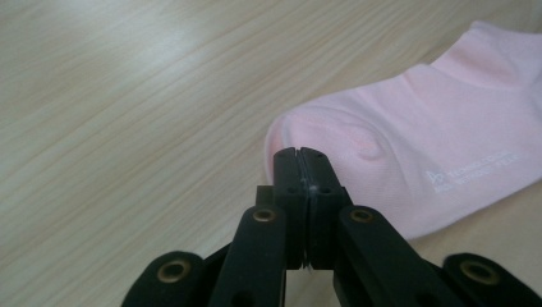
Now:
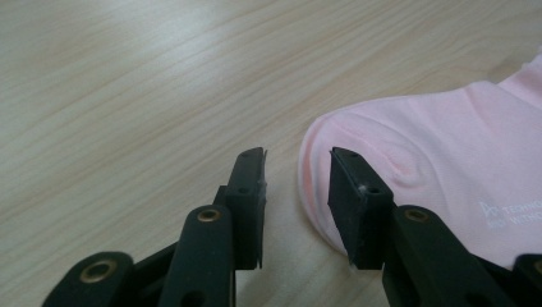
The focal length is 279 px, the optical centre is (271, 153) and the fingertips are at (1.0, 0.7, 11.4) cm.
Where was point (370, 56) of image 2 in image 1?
[339, 72]
